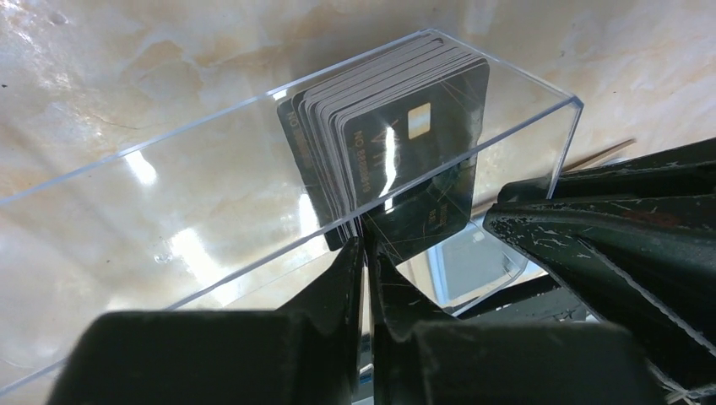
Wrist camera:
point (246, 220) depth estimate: 17.2 centimetres.
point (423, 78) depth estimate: 11.7 centimetres.
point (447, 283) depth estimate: 26.6 centimetres.
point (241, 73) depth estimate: 12.3 centimetres.
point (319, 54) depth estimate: 12.7 centimetres.
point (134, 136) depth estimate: 12.7 centimetres.
